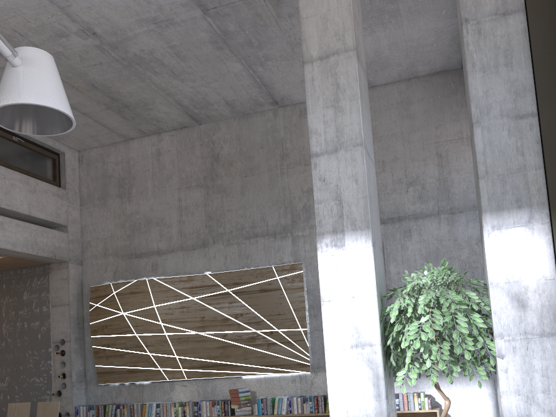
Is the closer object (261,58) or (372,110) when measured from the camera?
(261,58)

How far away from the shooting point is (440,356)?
3.42 meters

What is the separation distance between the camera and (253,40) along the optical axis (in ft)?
21.4

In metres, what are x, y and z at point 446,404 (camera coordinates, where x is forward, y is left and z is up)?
(3.76, -1.21, -1.40)

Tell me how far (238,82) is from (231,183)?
1.48 m

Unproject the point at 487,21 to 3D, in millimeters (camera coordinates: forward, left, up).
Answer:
(3965, -1426, 1250)

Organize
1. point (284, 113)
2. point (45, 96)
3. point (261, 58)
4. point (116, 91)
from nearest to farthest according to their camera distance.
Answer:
point (45, 96), point (261, 58), point (116, 91), point (284, 113)

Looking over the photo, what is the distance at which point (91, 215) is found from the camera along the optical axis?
8.91 metres

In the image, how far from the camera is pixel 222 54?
22.2ft

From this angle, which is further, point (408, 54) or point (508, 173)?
point (408, 54)

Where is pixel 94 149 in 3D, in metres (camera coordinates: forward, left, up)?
(9.16, 2.97, 0.94)

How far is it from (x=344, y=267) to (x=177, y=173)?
16.9ft

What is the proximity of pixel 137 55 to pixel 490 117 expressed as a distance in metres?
4.33

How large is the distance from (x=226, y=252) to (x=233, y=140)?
1.67 m

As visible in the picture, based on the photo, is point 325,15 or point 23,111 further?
point 325,15

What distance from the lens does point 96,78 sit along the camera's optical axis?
7.09 meters

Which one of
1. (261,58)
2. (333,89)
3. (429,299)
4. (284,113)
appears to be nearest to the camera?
(429,299)

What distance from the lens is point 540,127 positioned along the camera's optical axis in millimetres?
3712

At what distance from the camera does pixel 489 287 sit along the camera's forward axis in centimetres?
356

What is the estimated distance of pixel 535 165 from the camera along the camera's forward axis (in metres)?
3.64

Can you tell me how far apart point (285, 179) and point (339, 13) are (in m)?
3.74

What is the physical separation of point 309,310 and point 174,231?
2439 millimetres

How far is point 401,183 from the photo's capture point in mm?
7374
